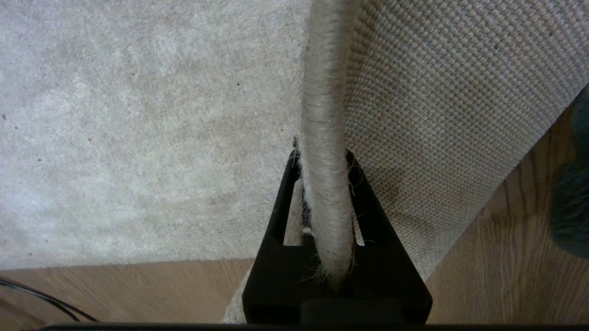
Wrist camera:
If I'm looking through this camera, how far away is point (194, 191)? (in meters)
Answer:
Approximately 0.332 m.
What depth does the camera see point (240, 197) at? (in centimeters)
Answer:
It's roughly 32.8 cm from the lens.
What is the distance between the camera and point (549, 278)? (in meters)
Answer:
Maybe 0.389 m.
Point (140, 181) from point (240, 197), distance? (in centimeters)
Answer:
That's roughly 11.6 cm.
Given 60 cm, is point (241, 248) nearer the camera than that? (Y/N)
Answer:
Y
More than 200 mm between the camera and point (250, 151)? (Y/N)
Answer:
Y
